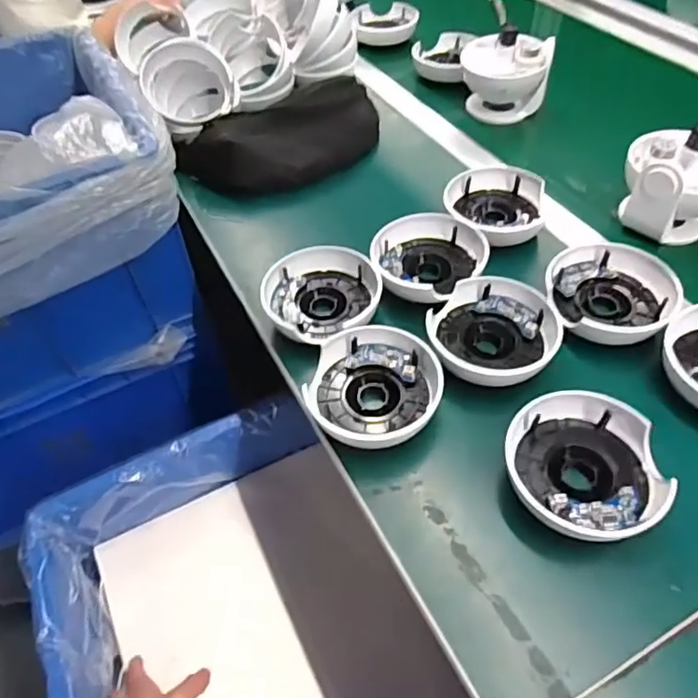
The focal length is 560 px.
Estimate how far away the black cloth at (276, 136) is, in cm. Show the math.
Opposite edges: (180, 172), (371, 100)
Actual size ≈ 27.9 cm
Size in pixels = √((371 − 180)² + (172 − 100)²) = 204 px
Distance from the camera = focal length × actual size ÷ size in pixels = 560 × 27.9 ÷ 204 = 76.6 cm
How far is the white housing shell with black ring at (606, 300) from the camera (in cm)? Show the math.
Opposite edges: (546, 293), (684, 293)
Actual size ≈ 13.4 cm
Size in pixels = 684 − 546 = 138 px
Distance from the camera = focal length × actual size ÷ size in pixels = 560 × 13.4 ÷ 138 = 54.4 cm
